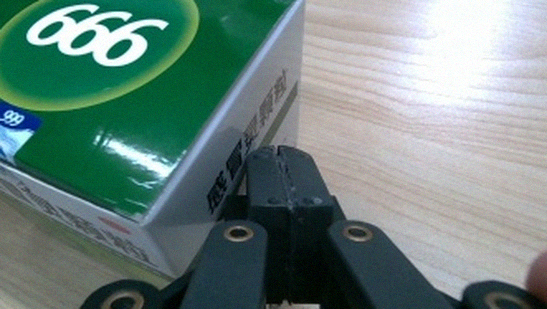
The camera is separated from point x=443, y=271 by 12.6 cm.
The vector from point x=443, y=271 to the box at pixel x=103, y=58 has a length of 12.5 cm.
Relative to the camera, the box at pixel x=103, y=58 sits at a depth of 8.4 cm.
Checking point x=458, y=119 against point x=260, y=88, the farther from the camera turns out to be point x=458, y=119.
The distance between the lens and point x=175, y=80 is 7.7 cm.
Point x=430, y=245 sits 13.2 cm from the camera.
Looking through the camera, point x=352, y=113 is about 17.1 cm away.
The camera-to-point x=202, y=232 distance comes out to 7.6 cm.
